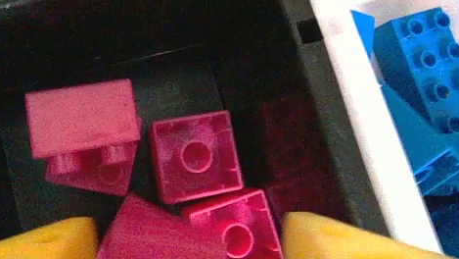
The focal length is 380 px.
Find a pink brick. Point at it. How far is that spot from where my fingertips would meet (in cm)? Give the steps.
Where the fingertips would meet: at (189, 234), depth ~ 9.4 cm
Pink brick: at (195, 155), depth ~ 15.3 cm
Ahead = object depth - fingertip depth = 15.3 - 9.4 = 5.9 cm
Right of the fingertips ~ 0.3 cm
Down from the fingertips ~ -1.0 cm
Straight-line distance = sqrt(ahead**2 + right**2 + down**2) = sqrt(5.9**2 + 0.3**2 + (-1.0)**2) = 6.0 cm
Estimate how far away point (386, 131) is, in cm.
10.9
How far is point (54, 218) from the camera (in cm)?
15.6
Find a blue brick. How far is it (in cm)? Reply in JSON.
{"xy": [419, 54], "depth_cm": 17.9}
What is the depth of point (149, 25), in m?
0.136
